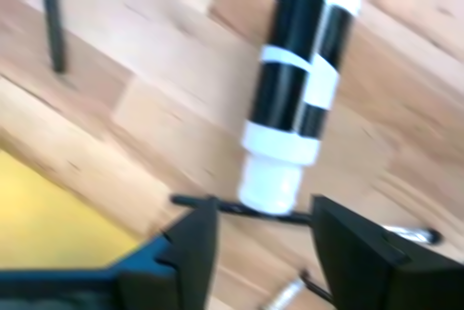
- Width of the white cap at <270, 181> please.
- Something like 2.5 cm.
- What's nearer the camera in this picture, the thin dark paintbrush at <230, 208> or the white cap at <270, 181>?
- Closer: the white cap
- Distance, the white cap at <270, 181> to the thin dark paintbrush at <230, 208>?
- Around 4.3 cm.
